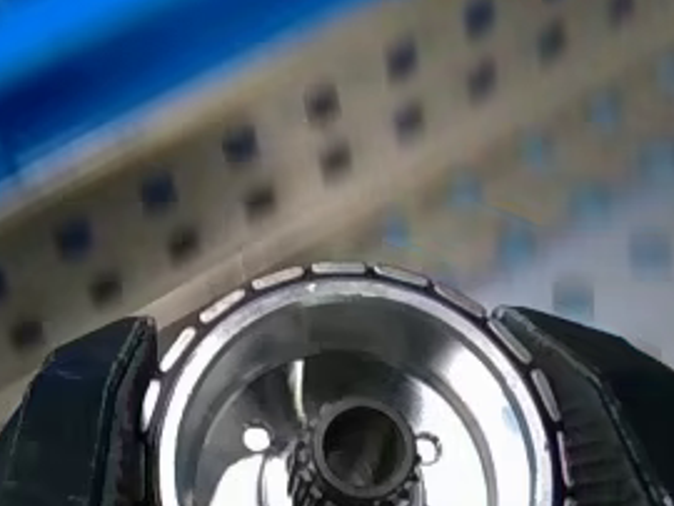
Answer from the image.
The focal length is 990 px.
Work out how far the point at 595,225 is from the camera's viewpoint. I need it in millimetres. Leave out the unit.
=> 167
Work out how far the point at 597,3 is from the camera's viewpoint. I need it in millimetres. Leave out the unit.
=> 178
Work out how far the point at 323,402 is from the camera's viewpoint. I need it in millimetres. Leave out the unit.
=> 87
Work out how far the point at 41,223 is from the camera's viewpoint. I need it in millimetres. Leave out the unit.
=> 140
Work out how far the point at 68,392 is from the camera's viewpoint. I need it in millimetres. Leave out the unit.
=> 80
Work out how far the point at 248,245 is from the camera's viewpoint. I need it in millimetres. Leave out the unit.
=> 168
